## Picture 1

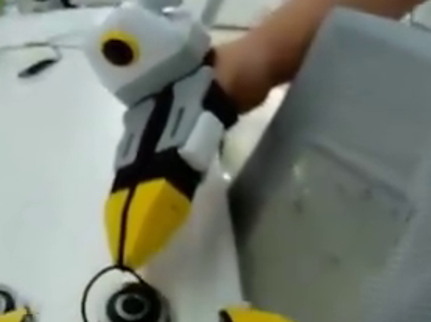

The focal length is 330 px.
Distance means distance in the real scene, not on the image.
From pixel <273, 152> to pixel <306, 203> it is 61 millimeters.
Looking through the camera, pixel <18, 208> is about 250 millimeters away.
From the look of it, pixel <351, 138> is 236 millimeters from the camera.
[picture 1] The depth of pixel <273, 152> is 301 millimeters.
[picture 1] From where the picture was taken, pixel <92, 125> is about 396 millimeters away.
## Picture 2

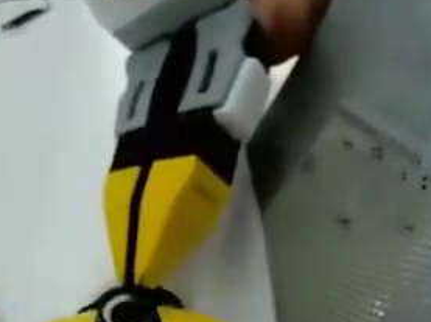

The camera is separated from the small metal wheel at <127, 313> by 119 millimeters.
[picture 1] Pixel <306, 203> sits 263 millimeters from the camera.
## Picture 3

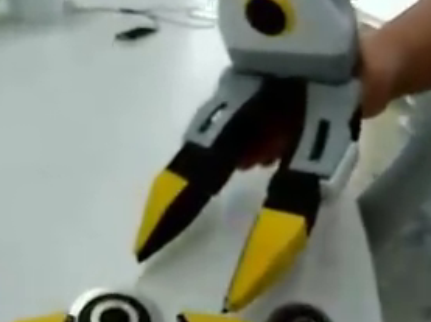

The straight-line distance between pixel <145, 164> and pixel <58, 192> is 72 millimeters.
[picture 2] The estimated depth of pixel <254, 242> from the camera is 182 millimeters.
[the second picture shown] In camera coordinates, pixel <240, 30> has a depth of 138 millimeters.
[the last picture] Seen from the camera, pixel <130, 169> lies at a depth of 242 millimeters.
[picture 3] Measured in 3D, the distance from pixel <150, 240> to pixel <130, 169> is 94 millimeters.
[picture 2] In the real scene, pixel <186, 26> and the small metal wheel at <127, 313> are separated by 139 millimeters, point to point.
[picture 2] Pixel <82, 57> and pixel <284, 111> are 253 millimeters apart.
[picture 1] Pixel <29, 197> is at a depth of 264 millimeters.
